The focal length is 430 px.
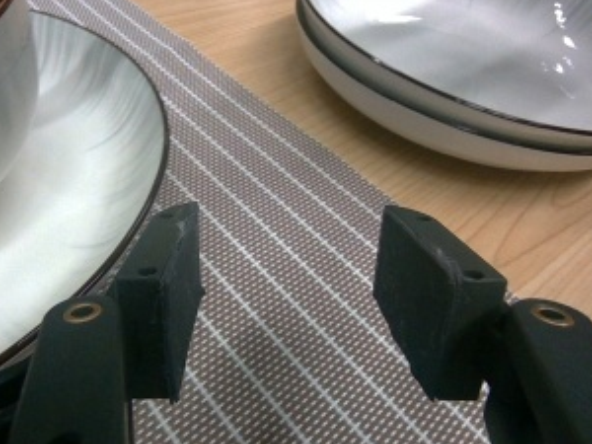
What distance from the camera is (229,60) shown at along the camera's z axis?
22.3 centimetres

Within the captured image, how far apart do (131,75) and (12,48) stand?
6.2cm

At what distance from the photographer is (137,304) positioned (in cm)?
6.8

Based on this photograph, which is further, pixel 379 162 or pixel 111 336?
pixel 379 162

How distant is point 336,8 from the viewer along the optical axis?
231 mm

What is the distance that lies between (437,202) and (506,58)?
0.125 m

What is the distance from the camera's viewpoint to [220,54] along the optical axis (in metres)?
0.225

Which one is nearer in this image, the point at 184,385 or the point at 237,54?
the point at 184,385

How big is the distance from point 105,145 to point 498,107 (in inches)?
7.08

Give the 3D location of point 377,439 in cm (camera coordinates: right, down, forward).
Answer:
(2.1, 5.7, 11.4)

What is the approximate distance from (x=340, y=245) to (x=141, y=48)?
0.151 meters

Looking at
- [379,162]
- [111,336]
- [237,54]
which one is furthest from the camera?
[237,54]

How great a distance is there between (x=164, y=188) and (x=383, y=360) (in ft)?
0.314

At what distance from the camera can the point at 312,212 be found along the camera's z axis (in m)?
0.162

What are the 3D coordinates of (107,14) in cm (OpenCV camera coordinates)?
(-10.8, -11.8, 23.4)

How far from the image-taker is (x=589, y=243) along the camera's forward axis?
178 millimetres

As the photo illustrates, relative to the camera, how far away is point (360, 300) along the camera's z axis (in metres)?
0.141

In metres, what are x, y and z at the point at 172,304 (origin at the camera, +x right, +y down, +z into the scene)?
(-0.022, 0.015, 0.073)

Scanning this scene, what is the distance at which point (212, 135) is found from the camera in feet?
0.593

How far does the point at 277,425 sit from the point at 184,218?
0.198ft

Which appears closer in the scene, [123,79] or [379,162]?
[123,79]

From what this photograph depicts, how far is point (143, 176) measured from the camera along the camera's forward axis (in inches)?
4.91

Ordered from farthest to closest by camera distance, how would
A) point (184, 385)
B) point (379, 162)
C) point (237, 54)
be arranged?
point (237, 54), point (379, 162), point (184, 385)
